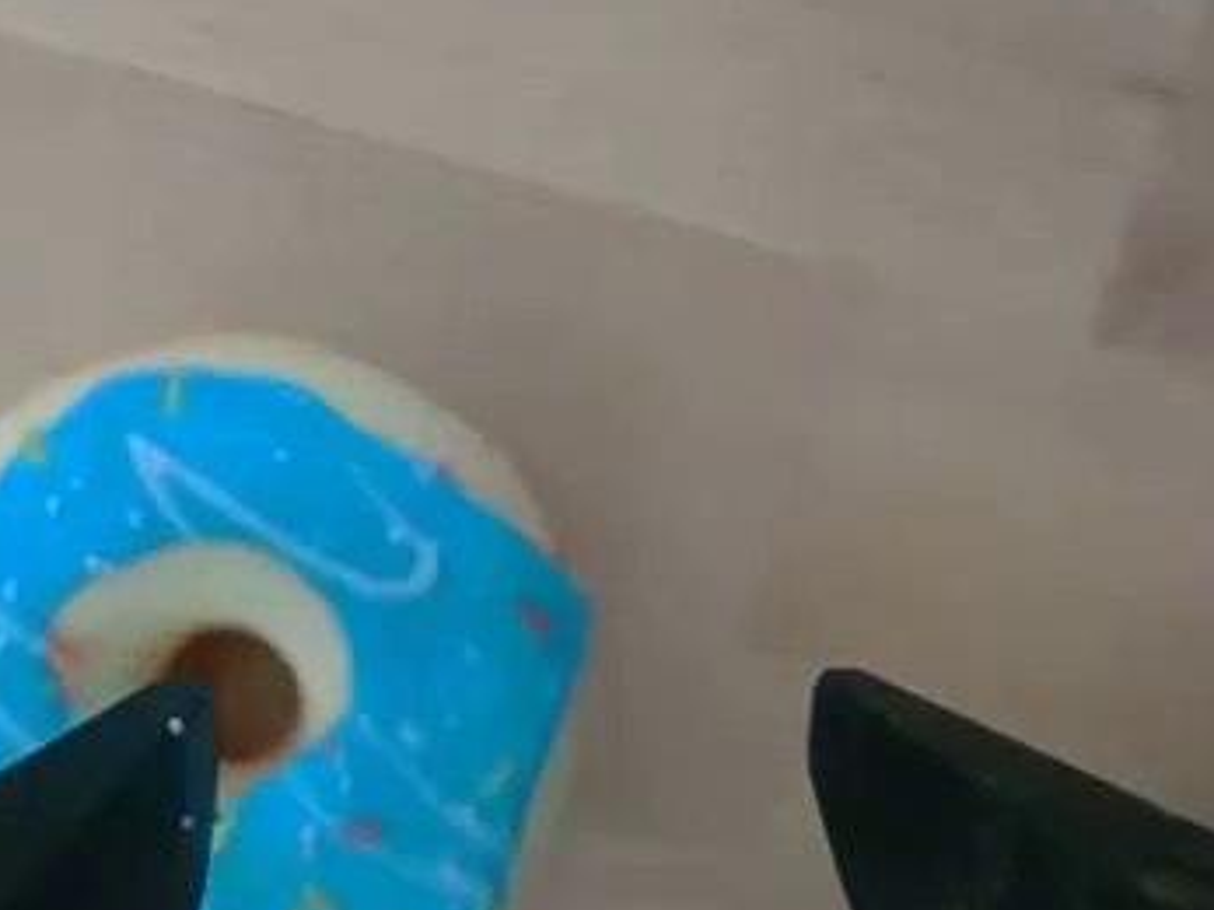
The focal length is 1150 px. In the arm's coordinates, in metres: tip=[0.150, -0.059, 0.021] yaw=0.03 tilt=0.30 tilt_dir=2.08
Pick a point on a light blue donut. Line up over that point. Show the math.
Light blue donut: at (194, 456)
Where the gripper would land: (555, 706)
Gap right in the picture ~ -0.036 m
Gap up in the picture ~ 0.025 m
Picture right, in the arm's axes = (cos(yaw), sin(yaw)) = (cos(0.03), sin(0.03)) = (1.000, 0.030)
Picture up, in the arm's axes = (-sin(yaw), cos(yaw)) = (-0.030, 1.000)
Move = gap right * picture right + gap up * picture up = -0.036 * (1.000, 0.030) + 0.025 * (-0.030, 1.000) = (-0.037, 0.024) m
New position = tip + move = (0.150, -0.059) + (-0.037, 0.024) = (0.113, -0.035) m
Length of the move = sqrt((-0.037)**2 + 0.024**2) = 0.044 m
Lined up before the move (within 0.02 m)? 0.044 >= 0.02, so no
